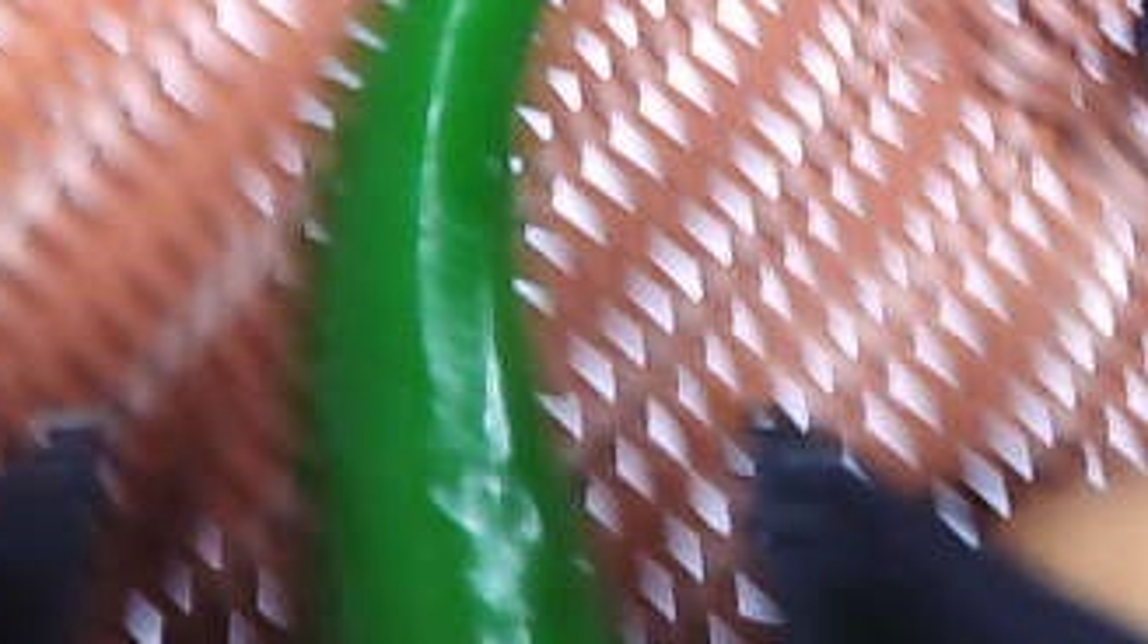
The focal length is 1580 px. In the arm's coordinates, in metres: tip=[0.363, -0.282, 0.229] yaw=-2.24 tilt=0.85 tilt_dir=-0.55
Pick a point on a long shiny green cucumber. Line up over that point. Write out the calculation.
Long shiny green cucumber: at (453, 488)
Spot straight below the gripper: (441, 495)
Offset right in the picture ~ 0.001 m
Offset up in the picture ~ 0.001 m
Picture right, in the arm's axes = (cos(yaw), sin(yaw)) = (cos(-2.24), sin(-2.24)) = (-0.620, -0.784)
Picture up, in the arm's axes = (-sin(yaw), cos(yaw)) = (0.784, -0.620)
Move = offset right * picture right + offset up * picture up = 0.001 * (-0.620, -0.784) + 0.001 * (0.784, -0.620) = (0.000, -0.001) m
New position = tip + move = (0.363, -0.282) + (0.000, -0.001) = (0.363, -0.283) m
Length of the move = sqrt(0.000**2 + (-0.001)**2) = 0.001 m
Lined up before moving (within 0.02 m)? 0.001 < 0.02, so yes
